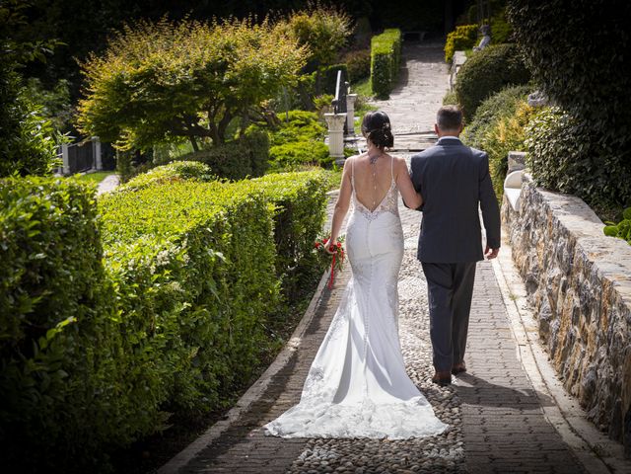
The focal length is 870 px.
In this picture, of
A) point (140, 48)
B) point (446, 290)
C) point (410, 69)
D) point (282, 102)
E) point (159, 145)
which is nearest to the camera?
point (446, 290)

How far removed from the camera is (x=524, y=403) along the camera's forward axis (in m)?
5.92

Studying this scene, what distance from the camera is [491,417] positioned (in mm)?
5566

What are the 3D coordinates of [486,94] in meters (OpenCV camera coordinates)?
(4.01, -3.34, 20.42)

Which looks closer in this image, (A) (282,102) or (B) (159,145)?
(B) (159,145)

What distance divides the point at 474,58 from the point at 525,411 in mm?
16055

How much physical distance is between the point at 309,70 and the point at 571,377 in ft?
104

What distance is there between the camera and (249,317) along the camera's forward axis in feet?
23.2

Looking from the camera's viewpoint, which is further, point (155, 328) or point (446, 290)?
point (446, 290)

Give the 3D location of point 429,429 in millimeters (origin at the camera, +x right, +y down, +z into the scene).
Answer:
(695, 1170, 5312)

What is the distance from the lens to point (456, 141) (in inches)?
251

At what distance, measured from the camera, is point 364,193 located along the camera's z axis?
644 centimetres

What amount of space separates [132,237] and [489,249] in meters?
2.61

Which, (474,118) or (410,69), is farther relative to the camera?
(410,69)

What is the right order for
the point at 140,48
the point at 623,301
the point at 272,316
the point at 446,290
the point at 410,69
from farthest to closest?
the point at 410,69, the point at 140,48, the point at 272,316, the point at 446,290, the point at 623,301

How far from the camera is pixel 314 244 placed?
409 inches

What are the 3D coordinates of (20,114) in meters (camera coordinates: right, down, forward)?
(-2.39, -0.99, 7.05)

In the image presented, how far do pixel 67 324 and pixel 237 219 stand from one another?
9.78 ft

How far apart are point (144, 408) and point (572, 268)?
11.3 feet

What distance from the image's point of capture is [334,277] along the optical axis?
1041 centimetres

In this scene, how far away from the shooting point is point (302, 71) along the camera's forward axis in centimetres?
3453

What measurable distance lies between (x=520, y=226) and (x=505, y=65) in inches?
425

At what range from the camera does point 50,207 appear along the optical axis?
12.4 ft
